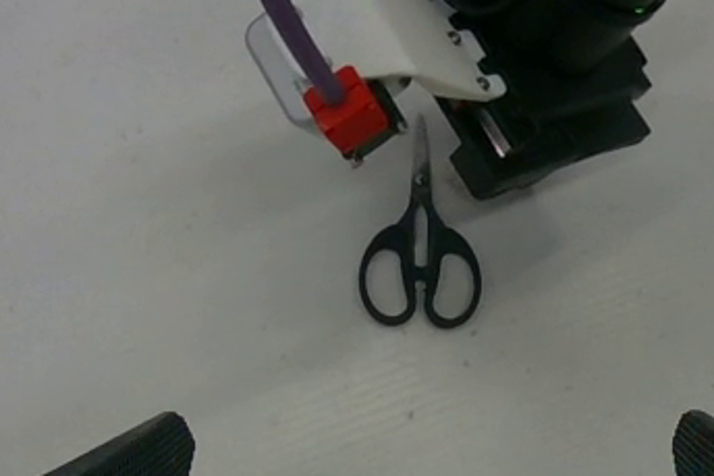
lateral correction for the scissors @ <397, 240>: left
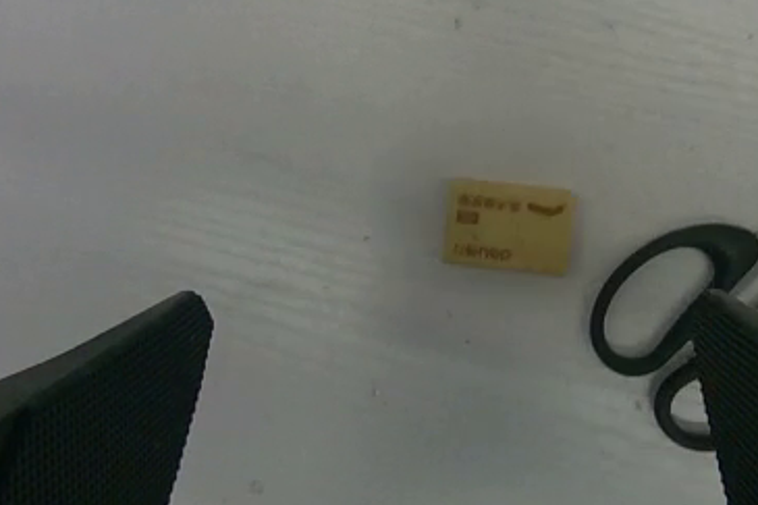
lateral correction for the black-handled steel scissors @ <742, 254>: right
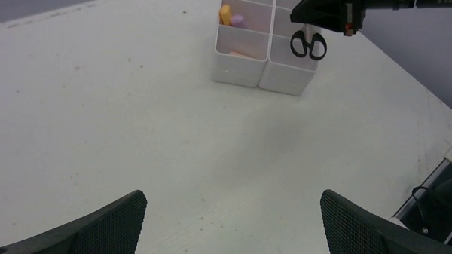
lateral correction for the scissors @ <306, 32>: right
